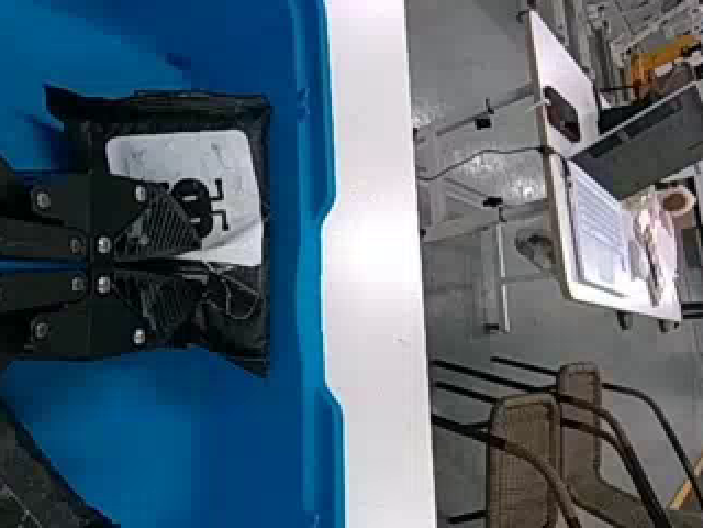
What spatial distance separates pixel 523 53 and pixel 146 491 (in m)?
3.359

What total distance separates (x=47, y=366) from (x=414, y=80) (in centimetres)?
201.1

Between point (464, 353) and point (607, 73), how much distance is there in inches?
151.53

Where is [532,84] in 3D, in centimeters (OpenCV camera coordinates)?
(35.3, -35.0, 92.8)

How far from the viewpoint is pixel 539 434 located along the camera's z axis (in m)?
1.335

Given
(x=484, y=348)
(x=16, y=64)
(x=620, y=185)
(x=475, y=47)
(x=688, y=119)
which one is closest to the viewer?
(x=16, y=64)

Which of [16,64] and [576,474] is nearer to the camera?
[16,64]

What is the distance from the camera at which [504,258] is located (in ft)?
7.331

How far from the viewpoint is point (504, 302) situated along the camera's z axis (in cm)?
207.3

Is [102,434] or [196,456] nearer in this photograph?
[102,434]

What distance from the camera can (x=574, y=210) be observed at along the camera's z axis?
0.906 metres

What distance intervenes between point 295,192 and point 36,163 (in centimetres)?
10.6

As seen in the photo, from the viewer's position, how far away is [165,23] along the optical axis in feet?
0.741

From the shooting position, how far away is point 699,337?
6.173 meters

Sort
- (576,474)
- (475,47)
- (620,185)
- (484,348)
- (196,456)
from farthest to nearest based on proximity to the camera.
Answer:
(475,47)
(484,348)
(576,474)
(620,185)
(196,456)

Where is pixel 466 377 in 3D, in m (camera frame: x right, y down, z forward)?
(0.457, 0.450, 1.899)

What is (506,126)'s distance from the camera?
8.570 feet

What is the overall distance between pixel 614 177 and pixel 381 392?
937mm

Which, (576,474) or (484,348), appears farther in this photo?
(484,348)

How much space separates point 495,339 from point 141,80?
2073mm

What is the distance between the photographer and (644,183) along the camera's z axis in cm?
109.9

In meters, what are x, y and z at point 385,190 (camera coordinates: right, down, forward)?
(0.027, -0.058, 0.378)

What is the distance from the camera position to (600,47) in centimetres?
445.9
